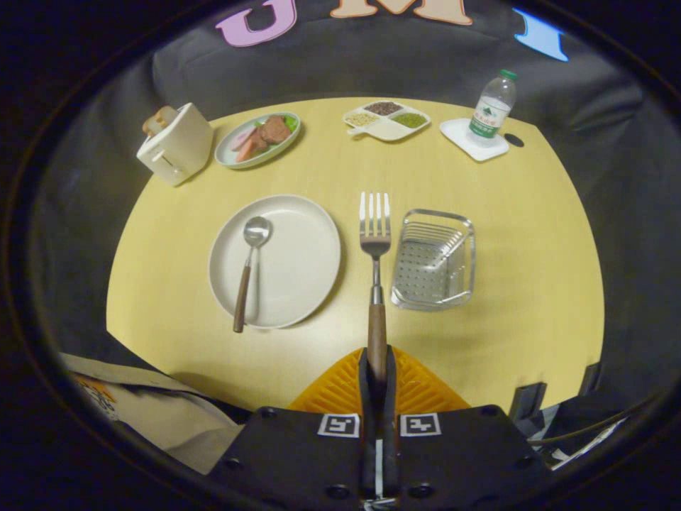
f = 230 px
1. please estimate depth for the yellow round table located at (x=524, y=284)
From the lens, the yellow round table located at (x=524, y=284) is about 25.6 cm away.
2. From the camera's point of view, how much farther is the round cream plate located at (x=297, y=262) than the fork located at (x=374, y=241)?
Subtracting the depth of the fork located at (x=374, y=241) from that of the round cream plate located at (x=297, y=262) gives 16.6 cm.
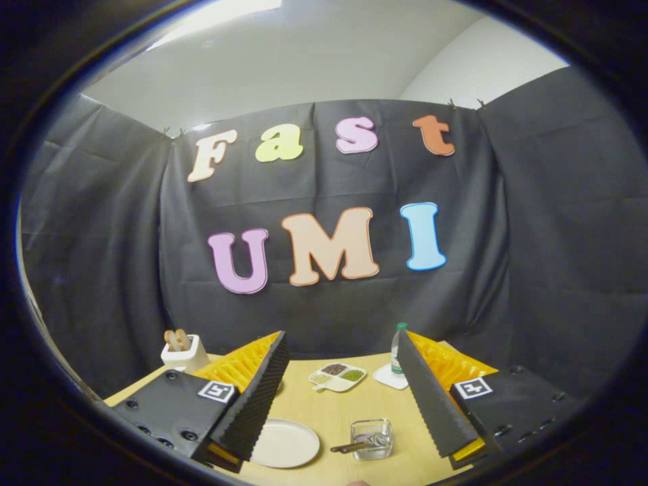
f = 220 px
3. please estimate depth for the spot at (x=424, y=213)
From the lens, the spot at (x=424, y=213) is about 80.9 cm away.
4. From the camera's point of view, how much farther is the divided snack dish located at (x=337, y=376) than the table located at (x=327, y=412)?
Subtracting the depth of the table located at (x=327, y=412) from that of the divided snack dish located at (x=337, y=376) gives 17.7 cm.
